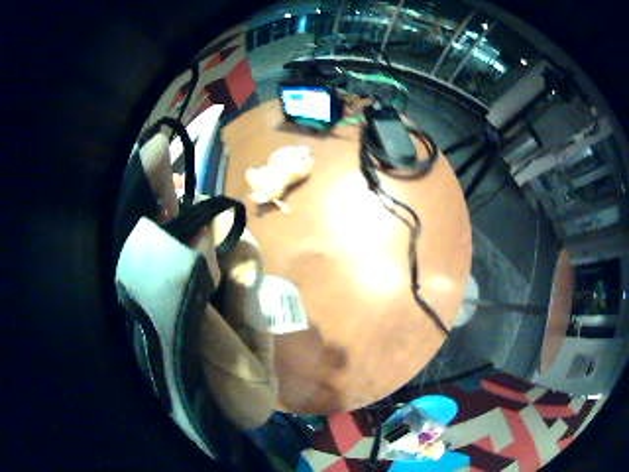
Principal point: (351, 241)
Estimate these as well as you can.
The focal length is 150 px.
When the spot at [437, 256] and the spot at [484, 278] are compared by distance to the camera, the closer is the spot at [437, 256].
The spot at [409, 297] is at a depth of 21.8 cm.
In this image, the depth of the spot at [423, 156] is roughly 26.6 cm.
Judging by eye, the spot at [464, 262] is 23.2 cm from the camera.
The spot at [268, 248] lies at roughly 22.2 cm from the camera.
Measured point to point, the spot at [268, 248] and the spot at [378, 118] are 31.0 cm apart.
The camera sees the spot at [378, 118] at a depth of 23.1 cm.
